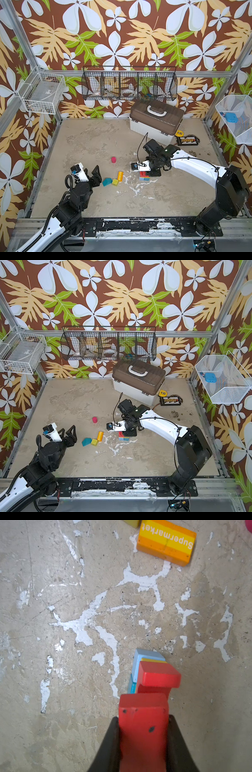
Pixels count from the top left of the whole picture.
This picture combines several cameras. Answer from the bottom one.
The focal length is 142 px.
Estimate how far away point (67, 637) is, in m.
0.162
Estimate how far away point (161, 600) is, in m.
0.169
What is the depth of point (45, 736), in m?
0.180
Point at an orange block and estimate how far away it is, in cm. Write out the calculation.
Location: (166, 542)
Opposite edges: (139, 530), (192, 550)
Apparent span = sqrt((192 - 139)^2 + (550 - 530)^2) = 57 px
Real span: about 5.9 cm
Depth = focal length * real span / apparent span = 142 * 5.9 / 57 = 14.7 cm
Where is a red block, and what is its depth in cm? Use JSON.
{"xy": [143, 727], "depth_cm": 8.2}
